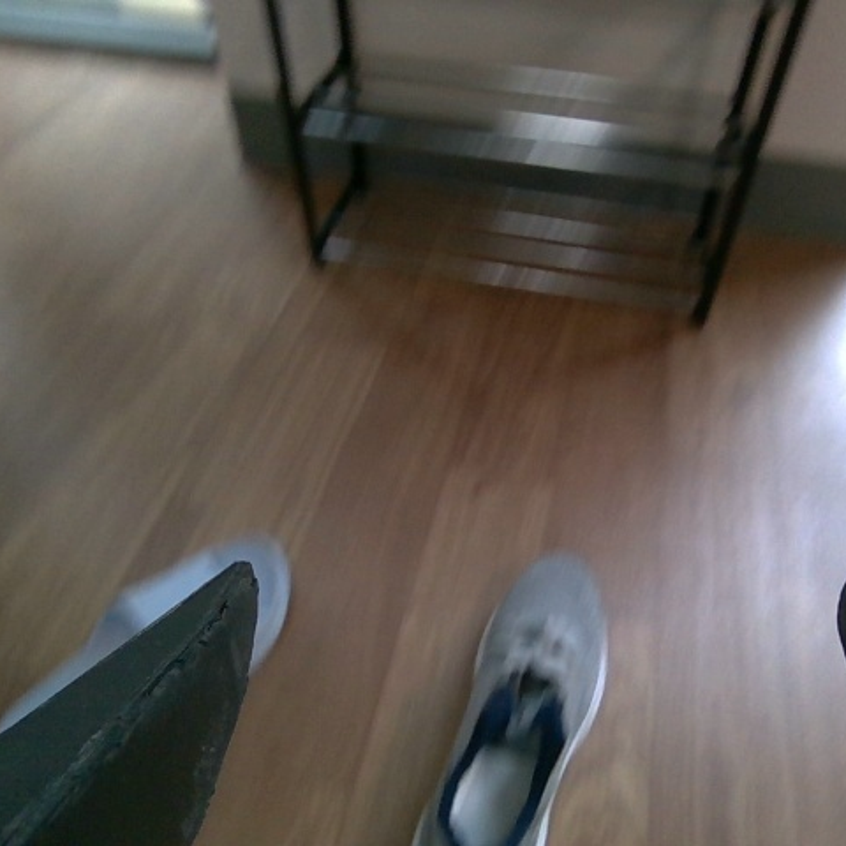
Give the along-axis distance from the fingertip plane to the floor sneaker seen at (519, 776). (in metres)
0.201
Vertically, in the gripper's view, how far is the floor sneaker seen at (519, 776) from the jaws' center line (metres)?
down 0.347
